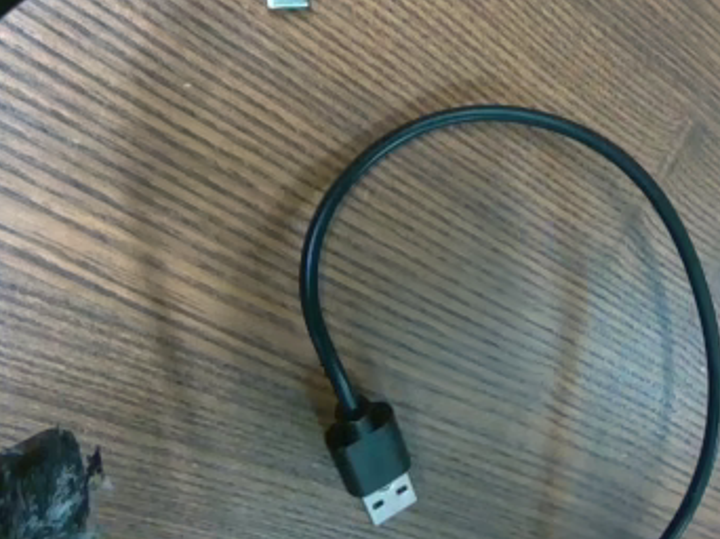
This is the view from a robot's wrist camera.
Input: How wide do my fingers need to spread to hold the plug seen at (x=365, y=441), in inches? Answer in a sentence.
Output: A gripper closing on the plug seen at (x=365, y=441) needs an opening of about 0.6 inches.
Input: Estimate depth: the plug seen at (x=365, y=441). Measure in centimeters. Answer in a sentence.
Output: The plug seen at (x=365, y=441) has a depth from the camera of 14.2 centimeters.
